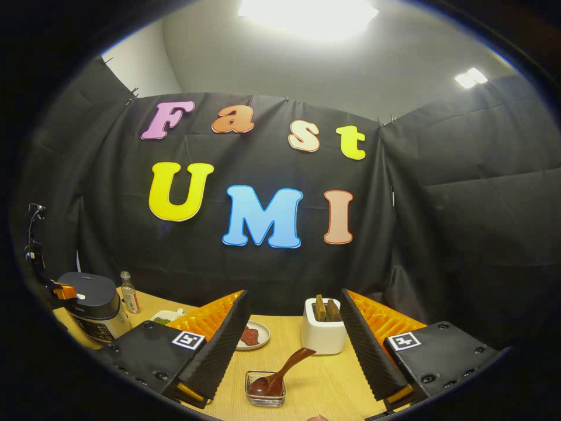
deeper object, the spot at (249, 206) vs the spot at (366, 168):
the spot at (366, 168)
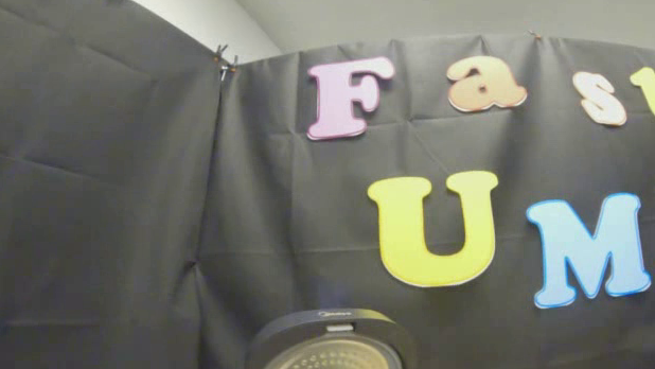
deeper object, the spot at (157, 10) vs the spot at (157, 286):
the spot at (157, 10)
